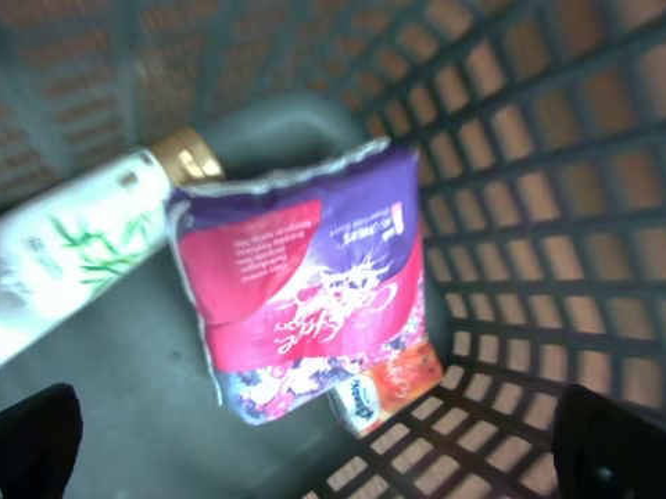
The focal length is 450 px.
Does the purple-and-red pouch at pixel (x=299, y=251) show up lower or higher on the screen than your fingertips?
In the image, the purple-and-red pouch at pixel (x=299, y=251) appears higher than the fingertips.
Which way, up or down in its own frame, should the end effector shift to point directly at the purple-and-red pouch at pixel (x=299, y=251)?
For pointing at the purple-and-red pouch at pixel (x=299, y=251), the required vertical shift in the gripper's frame is down.
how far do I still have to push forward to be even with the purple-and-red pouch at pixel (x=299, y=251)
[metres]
Moving straight along its axis, the tool tip reaches the level of the purple-and-red pouch at pixel (x=299, y=251) after 0.119 m.
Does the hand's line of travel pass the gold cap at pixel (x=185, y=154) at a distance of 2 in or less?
no
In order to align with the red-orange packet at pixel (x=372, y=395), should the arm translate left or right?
Relative to the gripper, the red-orange packet at pixel (x=372, y=395) is on the right.
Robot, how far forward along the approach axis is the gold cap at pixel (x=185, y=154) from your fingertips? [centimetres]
Only counting the approach direction, the gold cap at pixel (x=185, y=154) is forward of the fingertip plane by 15.6 cm.
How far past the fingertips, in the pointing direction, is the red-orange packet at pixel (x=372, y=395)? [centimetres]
The forward distance from the fingertips along the gripper's pointing direction to the red-orange packet at pixel (x=372, y=395) is 14.4 cm.
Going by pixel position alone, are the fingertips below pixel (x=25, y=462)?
No.
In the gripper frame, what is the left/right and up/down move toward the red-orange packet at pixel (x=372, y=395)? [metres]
The sideways and vertical offset from the gripper's axis to the red-orange packet at pixel (x=372, y=395) is 0.040 m to the right and 0.134 m down.
